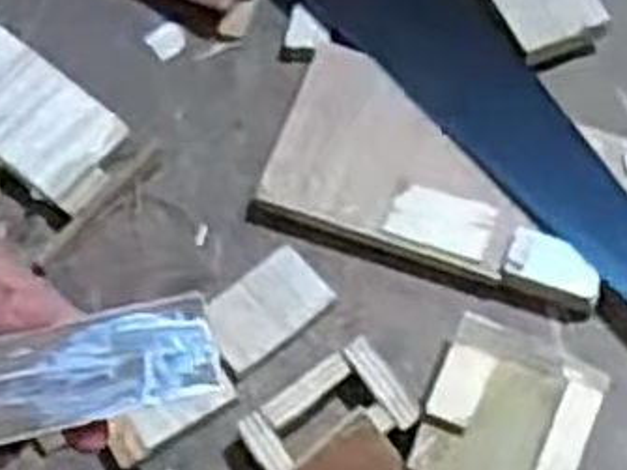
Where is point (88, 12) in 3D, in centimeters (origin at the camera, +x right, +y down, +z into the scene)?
(-15.2, -15.0, 88.1)

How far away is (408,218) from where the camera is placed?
758mm

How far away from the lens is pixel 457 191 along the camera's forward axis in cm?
78.6

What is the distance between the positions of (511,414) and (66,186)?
1.032 feet

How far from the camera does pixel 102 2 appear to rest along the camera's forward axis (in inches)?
34.76

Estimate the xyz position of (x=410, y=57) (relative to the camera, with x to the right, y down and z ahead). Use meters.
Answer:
(0.065, -0.116, 0.834)

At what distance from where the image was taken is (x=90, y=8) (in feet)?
2.899

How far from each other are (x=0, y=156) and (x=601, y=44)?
39.9 cm

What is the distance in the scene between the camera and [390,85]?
0.820 metres

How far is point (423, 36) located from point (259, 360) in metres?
0.249

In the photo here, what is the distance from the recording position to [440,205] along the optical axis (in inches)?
30.40

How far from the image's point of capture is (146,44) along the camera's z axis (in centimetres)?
86.4

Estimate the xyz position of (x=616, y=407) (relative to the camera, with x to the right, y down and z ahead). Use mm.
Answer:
(182, 103, 727)

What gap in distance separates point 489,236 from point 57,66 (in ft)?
1.052

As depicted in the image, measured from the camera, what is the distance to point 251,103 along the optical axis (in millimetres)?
833

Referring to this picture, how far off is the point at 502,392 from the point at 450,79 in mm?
231

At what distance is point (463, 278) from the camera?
762 mm
